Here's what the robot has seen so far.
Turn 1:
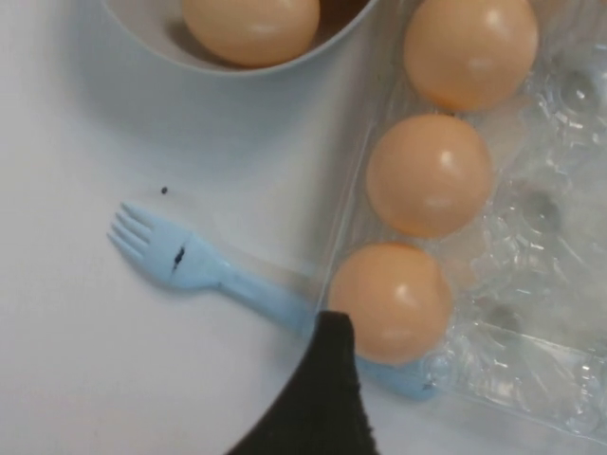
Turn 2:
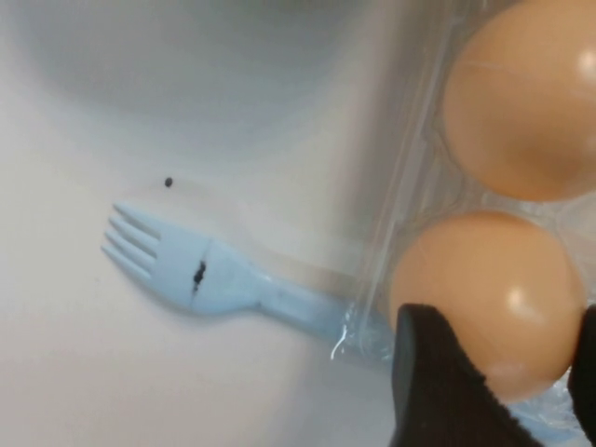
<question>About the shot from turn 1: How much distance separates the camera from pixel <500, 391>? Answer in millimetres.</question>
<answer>Pixel <500, 391> sits about 245 mm away.</answer>
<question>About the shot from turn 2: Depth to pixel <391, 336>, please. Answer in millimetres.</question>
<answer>Estimated at 182 mm.</answer>
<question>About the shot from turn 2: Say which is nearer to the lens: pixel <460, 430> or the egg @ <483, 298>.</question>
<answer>Pixel <460, 430> is the nearer one.</answer>
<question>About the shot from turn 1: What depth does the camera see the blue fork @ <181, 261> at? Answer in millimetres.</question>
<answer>It's roughly 253 mm from the lens.</answer>
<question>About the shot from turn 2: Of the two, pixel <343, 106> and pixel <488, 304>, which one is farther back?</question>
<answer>Pixel <343, 106> is farther.</answer>
